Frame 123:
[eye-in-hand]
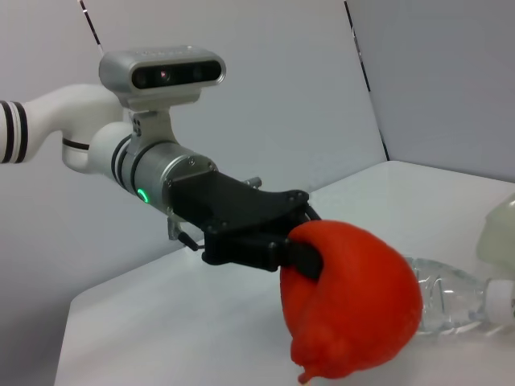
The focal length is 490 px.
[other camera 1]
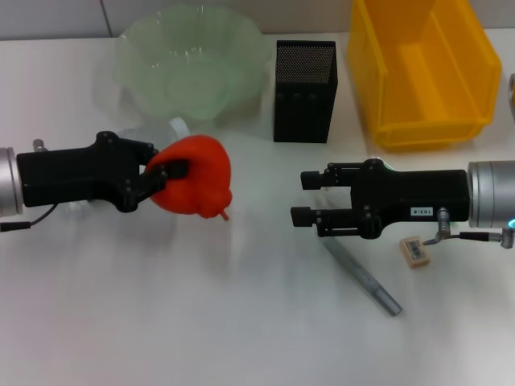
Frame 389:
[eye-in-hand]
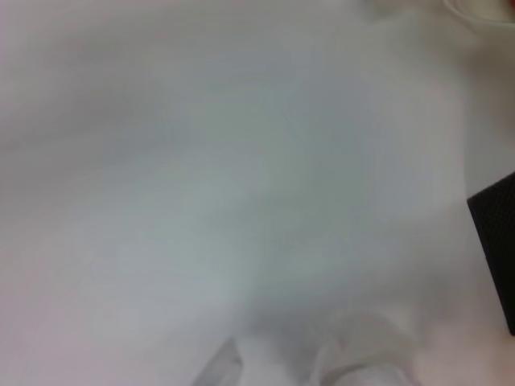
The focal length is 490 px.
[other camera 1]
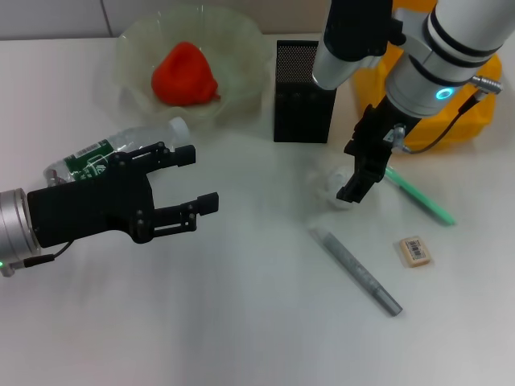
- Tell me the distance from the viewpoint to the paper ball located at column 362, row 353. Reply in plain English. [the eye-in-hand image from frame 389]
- 23.3 cm.
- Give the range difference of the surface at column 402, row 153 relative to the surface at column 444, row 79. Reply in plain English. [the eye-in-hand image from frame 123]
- I'd say 17.5 cm.
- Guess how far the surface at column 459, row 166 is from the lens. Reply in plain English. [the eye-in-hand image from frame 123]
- Maybe 71.9 cm.
